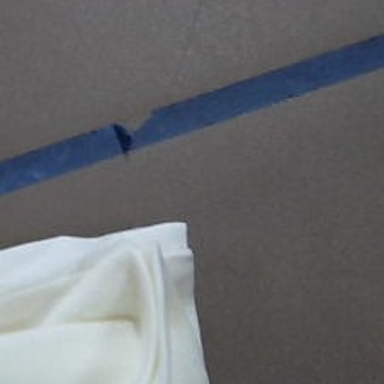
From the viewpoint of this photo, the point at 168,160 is 22.3 centimeters away.
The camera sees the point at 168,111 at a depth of 22.8 centimeters.
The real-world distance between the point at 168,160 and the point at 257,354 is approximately 5.7 centimeters.
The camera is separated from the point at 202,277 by 21.1 centimeters.
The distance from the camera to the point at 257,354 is 20.4 centimeters.
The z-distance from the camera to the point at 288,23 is 24.0 centimeters.
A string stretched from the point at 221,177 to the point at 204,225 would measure 1.5 centimeters.
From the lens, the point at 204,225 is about 21.6 centimeters away.
